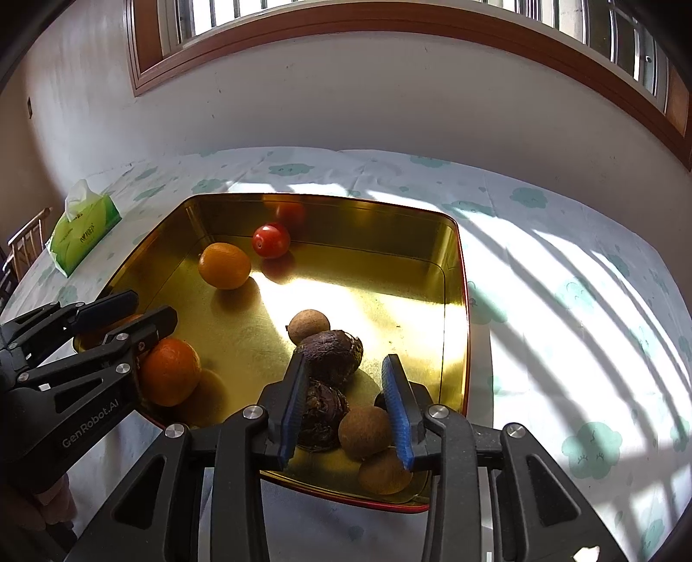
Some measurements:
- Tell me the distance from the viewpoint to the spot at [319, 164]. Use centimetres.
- 34.4 cm, roughly.
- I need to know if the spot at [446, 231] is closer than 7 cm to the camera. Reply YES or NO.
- NO
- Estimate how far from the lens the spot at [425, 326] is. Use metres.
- Roughly 0.171 m.
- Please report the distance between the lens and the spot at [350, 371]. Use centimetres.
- Approximately 13.7 cm.
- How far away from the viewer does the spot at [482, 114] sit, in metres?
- Around 0.356 m.
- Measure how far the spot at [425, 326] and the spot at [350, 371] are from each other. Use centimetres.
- Straight line: 6.5 cm.
